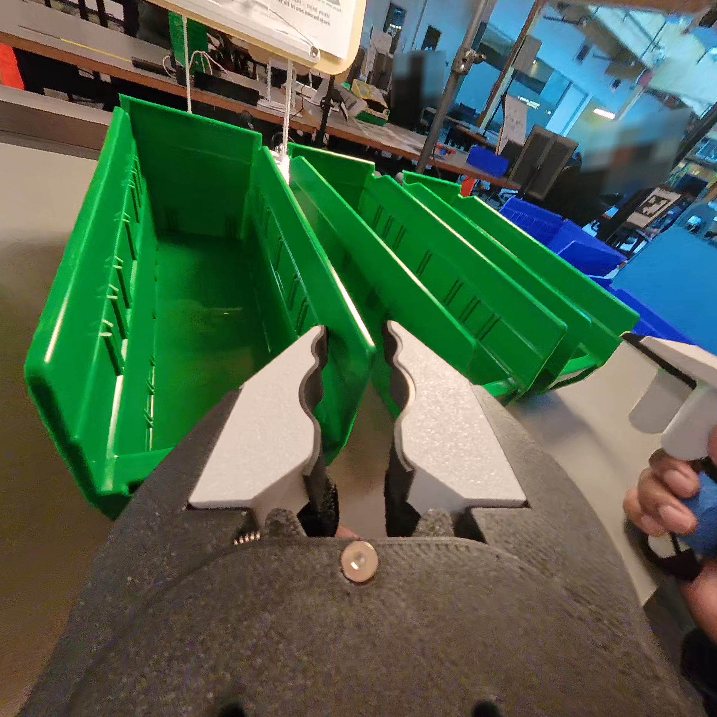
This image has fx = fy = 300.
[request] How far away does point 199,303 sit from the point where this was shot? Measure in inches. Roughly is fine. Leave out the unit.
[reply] 10
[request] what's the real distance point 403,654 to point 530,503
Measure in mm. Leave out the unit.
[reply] 38
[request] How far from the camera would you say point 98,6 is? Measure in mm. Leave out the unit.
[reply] 2955
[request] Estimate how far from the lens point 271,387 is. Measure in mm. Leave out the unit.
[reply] 94
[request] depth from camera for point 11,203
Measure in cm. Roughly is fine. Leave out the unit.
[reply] 26
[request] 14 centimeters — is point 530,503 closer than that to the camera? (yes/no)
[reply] Yes.
